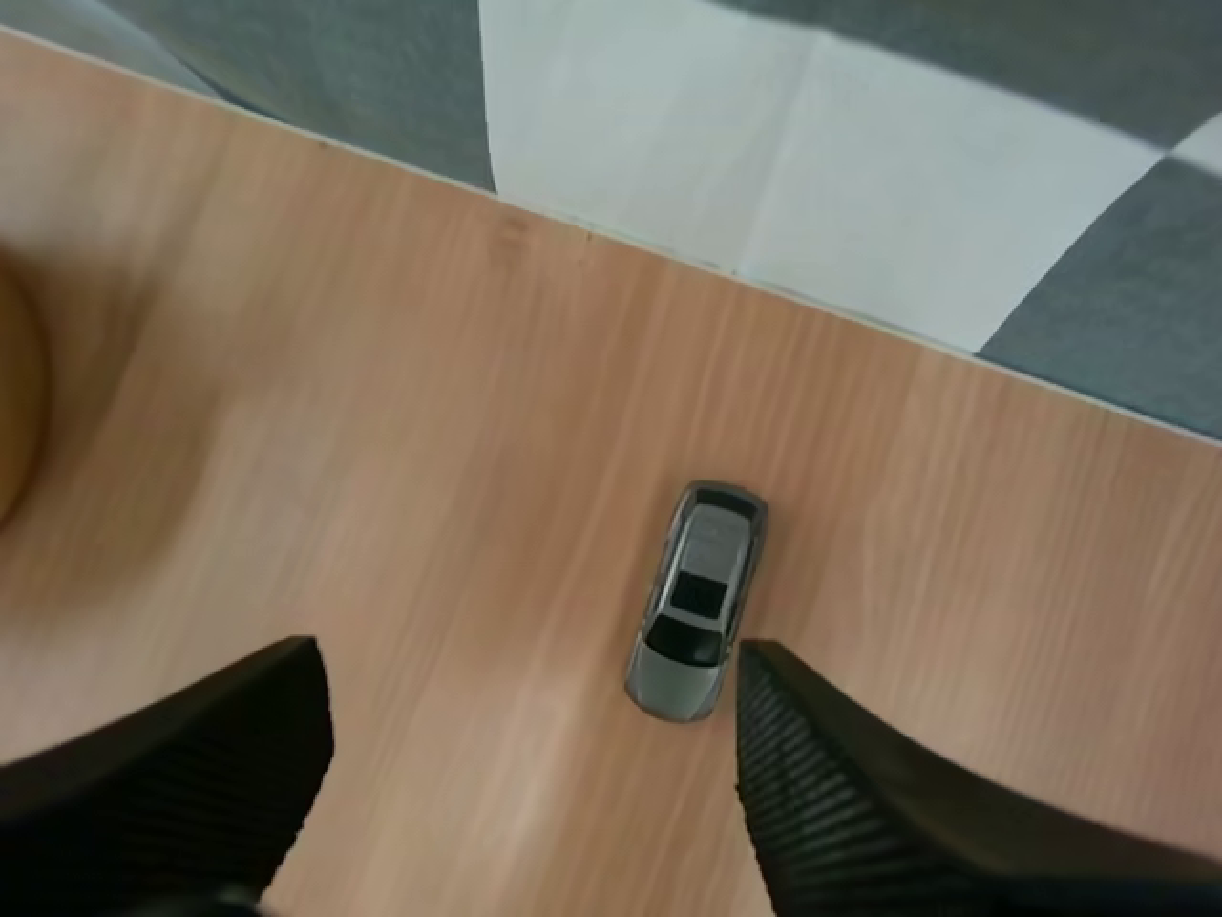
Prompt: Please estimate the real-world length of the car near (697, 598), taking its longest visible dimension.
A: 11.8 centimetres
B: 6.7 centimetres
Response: B

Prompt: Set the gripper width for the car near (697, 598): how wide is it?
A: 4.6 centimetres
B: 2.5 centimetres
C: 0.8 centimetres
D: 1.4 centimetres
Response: B

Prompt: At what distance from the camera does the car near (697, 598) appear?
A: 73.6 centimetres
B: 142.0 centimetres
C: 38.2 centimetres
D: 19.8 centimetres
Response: D

